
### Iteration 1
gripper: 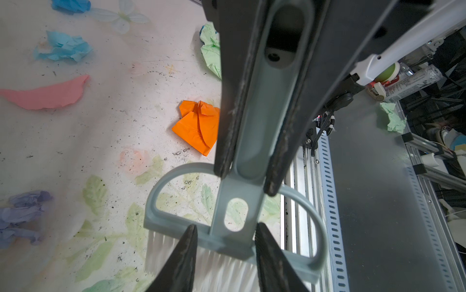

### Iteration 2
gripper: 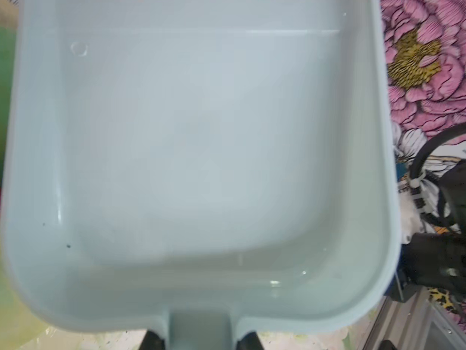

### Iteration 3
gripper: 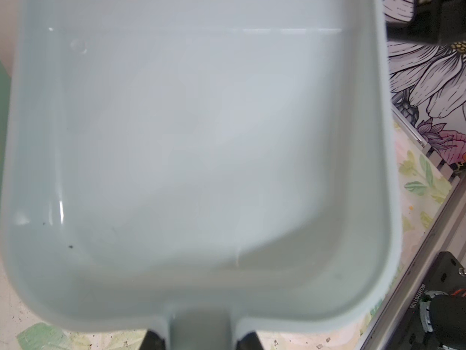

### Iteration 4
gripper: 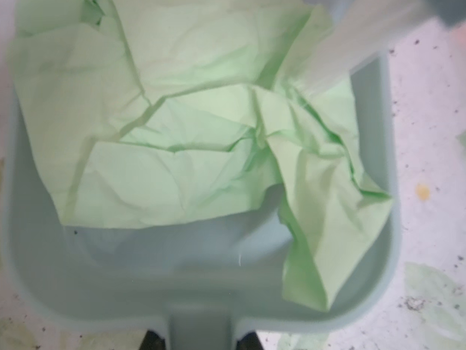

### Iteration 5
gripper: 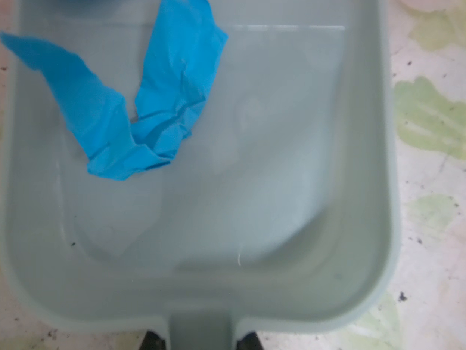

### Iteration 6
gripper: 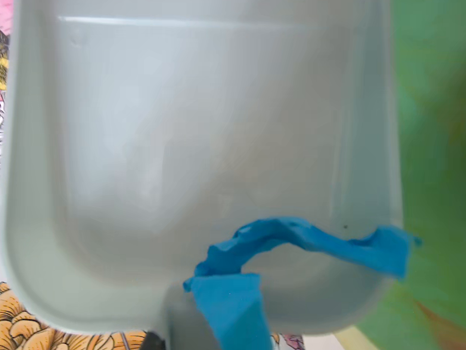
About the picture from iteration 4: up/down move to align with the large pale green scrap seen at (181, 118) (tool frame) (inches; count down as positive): -3
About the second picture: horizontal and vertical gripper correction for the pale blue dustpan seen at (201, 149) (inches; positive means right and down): [0, -2]
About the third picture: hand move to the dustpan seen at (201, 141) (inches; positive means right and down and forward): [0, -2, 1]
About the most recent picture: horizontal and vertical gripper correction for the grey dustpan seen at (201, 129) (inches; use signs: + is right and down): [0, -2]
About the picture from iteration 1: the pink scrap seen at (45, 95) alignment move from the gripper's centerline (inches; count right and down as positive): [-11, -1]
